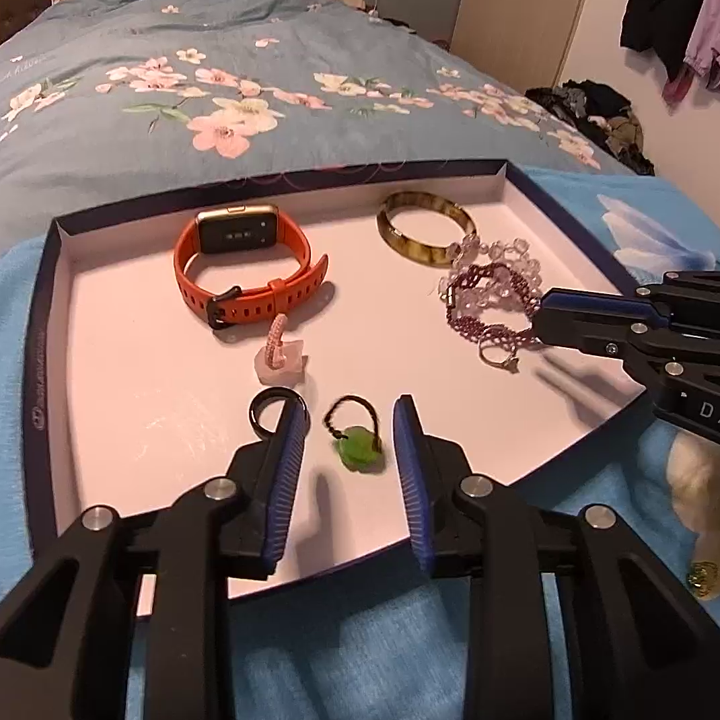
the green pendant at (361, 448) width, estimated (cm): 1.5
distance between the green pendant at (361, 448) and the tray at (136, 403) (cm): 9.0
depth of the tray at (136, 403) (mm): 146
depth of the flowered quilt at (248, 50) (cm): 77.5
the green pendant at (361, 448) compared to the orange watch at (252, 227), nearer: green pendant
